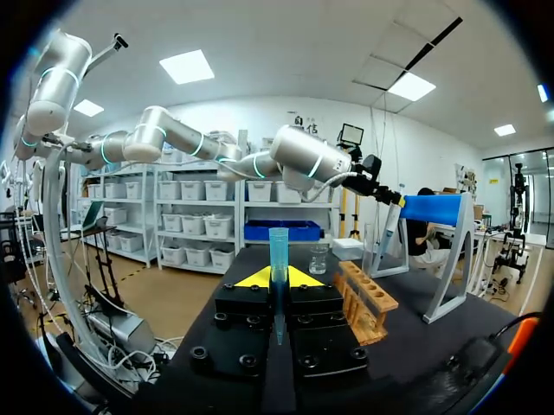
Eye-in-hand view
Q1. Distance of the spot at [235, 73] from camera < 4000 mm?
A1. Yes

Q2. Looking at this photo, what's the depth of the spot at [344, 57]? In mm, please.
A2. I'd say 1509 mm.

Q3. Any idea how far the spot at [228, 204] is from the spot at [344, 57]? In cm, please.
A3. That's roughly 220.9 cm.

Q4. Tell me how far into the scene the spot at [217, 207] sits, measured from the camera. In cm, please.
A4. The depth is 248.1 cm.

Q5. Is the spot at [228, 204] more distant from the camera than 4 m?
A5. No

